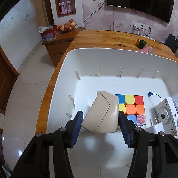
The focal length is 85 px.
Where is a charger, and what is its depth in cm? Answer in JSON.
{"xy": [156, 126], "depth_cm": 12.0}
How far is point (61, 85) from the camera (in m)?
0.13
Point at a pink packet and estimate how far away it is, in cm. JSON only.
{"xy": [146, 49], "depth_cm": 26.8}
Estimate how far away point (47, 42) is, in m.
0.75
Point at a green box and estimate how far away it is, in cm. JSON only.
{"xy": [141, 43], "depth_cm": 30.8}
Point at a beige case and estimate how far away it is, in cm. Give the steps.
Location: (102, 108)
Edge pixels: (90, 107), (118, 121)
Apparent span = sqrt((118 - 90)^2 + (121 - 107)^2) = 31 px
Actual span ≈ 4.0 cm
Depth = focal length * actual span / apparent span = 85 * 4.0 / 31 = 11.0 cm
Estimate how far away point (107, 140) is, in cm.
15.1
